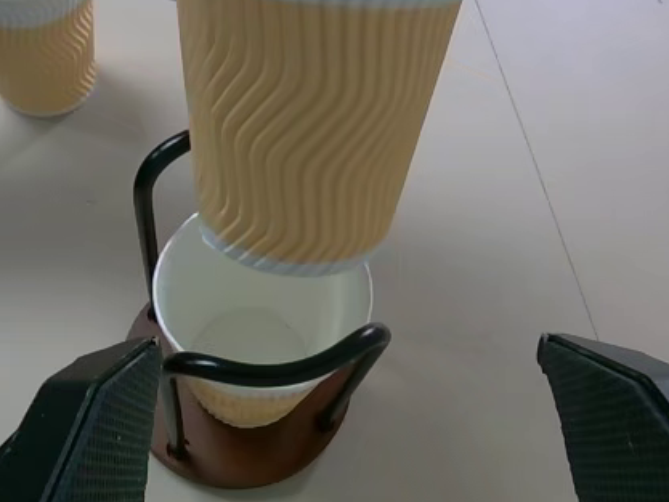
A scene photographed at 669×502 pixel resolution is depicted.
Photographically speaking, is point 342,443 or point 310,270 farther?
point 342,443

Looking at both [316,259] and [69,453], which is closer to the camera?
[69,453]

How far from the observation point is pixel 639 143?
1.408 feet

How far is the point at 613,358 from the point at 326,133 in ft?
0.239

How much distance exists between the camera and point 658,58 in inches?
18.71

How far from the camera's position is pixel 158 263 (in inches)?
7.79

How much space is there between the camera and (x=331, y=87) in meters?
0.127

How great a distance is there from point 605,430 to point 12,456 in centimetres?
7.4

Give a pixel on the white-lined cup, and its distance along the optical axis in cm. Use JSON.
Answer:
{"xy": [259, 326], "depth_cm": 27.8}

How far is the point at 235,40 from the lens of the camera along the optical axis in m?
0.123

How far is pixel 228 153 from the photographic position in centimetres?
14.4

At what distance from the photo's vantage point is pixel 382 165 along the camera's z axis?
0.148m

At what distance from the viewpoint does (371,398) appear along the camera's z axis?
0.300 m

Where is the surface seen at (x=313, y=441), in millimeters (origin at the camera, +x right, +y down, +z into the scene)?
(-9, 84, 275)

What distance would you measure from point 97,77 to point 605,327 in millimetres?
317

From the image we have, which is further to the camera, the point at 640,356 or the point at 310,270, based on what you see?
the point at 310,270

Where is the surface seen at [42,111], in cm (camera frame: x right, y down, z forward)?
(-15.5, -7.4, 32.9)
